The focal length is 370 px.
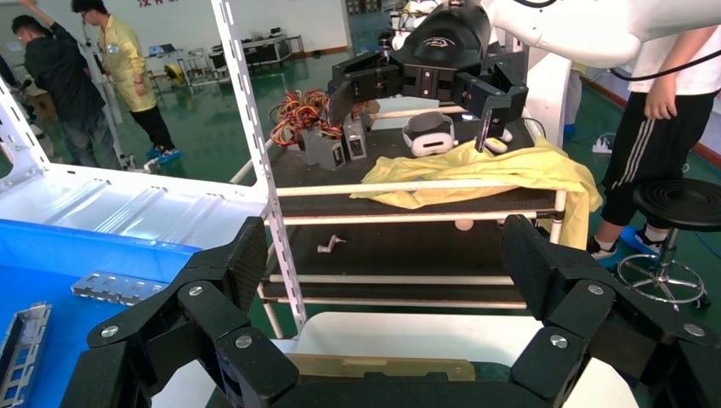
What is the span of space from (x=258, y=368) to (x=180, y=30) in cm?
577.9

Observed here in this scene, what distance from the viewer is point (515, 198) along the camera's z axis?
117.4 centimetres

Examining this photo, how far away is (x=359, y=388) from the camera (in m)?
0.07

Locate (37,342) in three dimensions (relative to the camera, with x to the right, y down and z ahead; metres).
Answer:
(-0.344, 0.142, 0.390)

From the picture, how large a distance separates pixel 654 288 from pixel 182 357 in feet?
6.69

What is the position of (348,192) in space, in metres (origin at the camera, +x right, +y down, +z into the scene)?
(-0.046, -0.056, 1.285)

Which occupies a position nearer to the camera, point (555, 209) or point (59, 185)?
point (59, 185)

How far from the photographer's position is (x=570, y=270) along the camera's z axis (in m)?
0.11

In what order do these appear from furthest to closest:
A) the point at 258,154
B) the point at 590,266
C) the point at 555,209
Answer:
the point at 555,209, the point at 258,154, the point at 590,266

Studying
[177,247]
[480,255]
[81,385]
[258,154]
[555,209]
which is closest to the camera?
[81,385]

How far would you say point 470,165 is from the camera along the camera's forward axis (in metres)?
1.22

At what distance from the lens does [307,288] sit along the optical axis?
1.50m

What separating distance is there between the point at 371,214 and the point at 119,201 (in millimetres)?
735

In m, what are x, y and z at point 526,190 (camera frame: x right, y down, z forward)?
(0.540, -0.058, 1.205)

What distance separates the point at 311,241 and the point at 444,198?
0.67 m

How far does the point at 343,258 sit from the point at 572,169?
0.89 m

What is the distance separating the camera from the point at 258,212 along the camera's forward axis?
2.167ft

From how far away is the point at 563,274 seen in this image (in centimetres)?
11.2

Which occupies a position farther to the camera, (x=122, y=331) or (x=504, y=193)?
(x=504, y=193)

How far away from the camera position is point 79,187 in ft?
2.35

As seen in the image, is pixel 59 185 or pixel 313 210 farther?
pixel 313 210

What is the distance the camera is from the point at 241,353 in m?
0.08

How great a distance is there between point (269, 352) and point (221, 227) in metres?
0.58
